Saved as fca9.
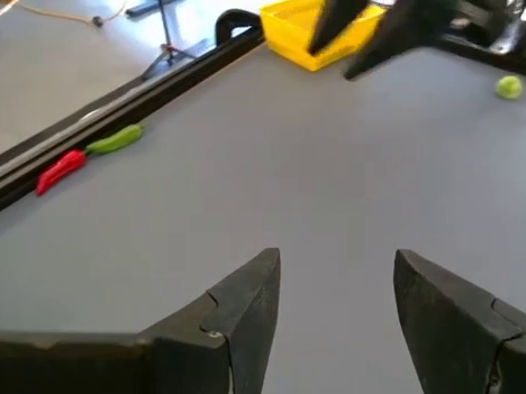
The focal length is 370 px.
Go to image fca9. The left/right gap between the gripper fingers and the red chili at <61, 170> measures 22.6 centimeters left.
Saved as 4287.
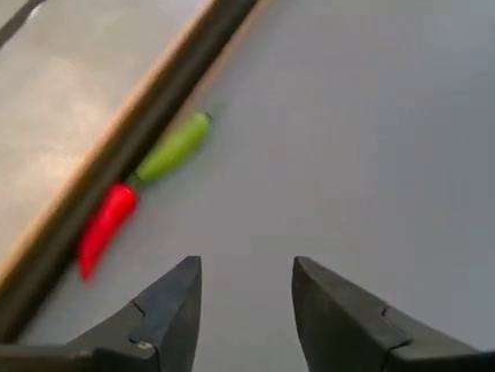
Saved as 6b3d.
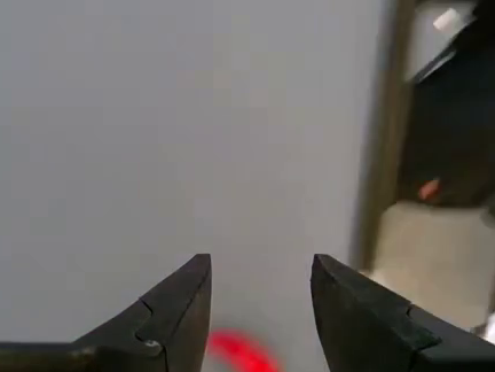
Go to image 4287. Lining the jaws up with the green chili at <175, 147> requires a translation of 3.4 centimeters left and 1.5 centimeters up.
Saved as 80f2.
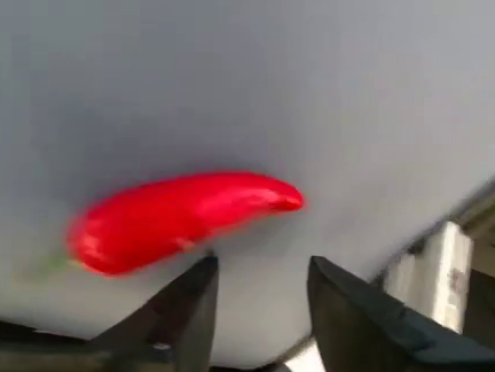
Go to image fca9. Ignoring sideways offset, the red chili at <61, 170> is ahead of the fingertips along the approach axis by 22.4 centimeters.
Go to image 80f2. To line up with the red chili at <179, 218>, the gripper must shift left.
